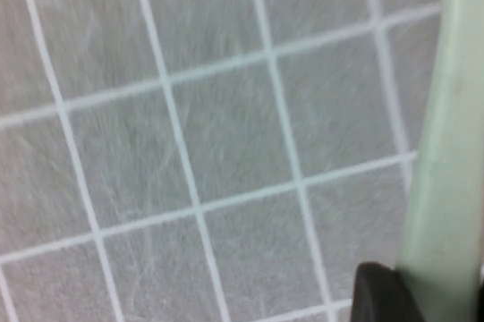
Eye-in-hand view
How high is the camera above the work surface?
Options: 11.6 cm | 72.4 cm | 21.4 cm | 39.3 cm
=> 21.4 cm
